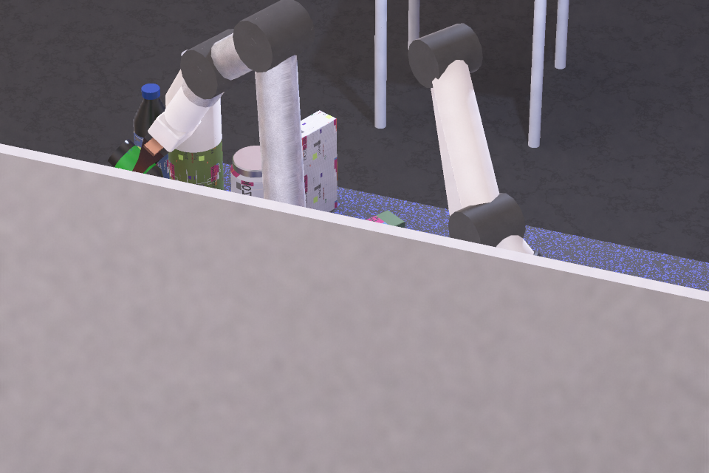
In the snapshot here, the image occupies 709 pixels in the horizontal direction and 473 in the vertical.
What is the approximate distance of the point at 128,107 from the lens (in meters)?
6.13

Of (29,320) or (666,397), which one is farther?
(29,320)

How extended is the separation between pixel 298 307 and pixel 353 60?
10.137ft

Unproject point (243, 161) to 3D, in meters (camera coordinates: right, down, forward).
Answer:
(-0.178, -0.120, 3.963)

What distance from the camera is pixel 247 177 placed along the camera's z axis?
3.95m

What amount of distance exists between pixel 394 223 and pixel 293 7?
1.873 ft

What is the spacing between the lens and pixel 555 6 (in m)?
6.54

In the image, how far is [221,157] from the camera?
401.6cm

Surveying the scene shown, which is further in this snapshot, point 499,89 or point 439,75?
point 499,89

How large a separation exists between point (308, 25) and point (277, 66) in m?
0.07

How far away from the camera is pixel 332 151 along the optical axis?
4044 millimetres

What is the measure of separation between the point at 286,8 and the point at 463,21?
2955 mm

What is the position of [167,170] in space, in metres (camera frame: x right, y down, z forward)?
(-0.311, -0.110, 4.121)

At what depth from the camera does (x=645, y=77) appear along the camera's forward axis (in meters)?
6.24

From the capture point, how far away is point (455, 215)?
3.44 meters

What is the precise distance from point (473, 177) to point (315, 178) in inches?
24.55

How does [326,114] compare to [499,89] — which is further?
[499,89]

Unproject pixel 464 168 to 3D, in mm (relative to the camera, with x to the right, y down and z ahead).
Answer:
(154, -95, 3466)

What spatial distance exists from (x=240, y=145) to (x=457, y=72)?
2.50 metres

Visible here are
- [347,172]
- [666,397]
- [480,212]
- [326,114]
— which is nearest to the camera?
[666,397]

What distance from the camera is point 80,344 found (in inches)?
135.98

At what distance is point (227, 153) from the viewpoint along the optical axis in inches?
234.53

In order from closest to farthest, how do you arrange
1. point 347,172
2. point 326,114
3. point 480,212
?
point 480,212 → point 326,114 → point 347,172
